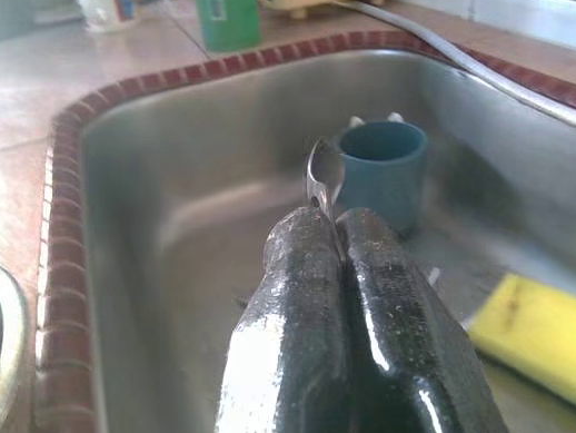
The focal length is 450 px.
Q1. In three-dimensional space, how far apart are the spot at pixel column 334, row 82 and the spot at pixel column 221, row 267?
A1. About 0.222 meters apart.

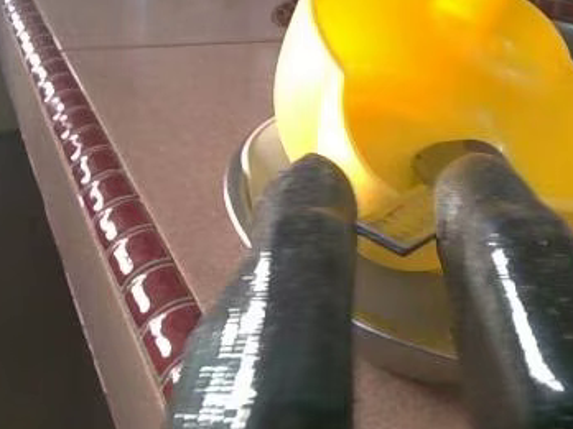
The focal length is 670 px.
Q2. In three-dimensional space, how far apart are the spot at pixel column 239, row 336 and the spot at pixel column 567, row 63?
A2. About 0.210 meters apart.

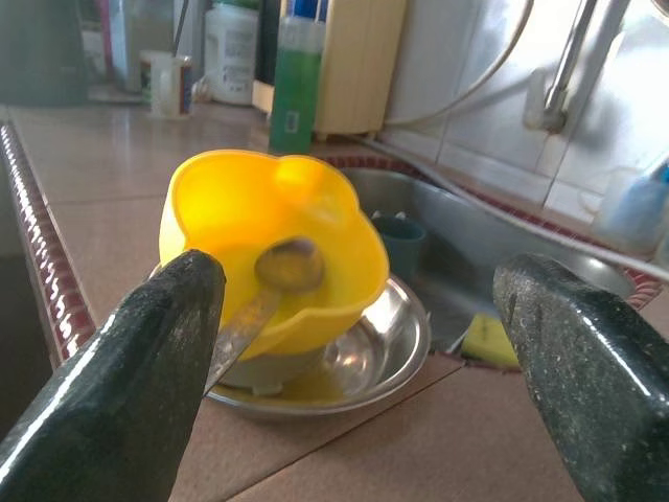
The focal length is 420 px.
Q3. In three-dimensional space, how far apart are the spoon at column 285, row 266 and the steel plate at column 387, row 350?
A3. About 0.071 meters apart.

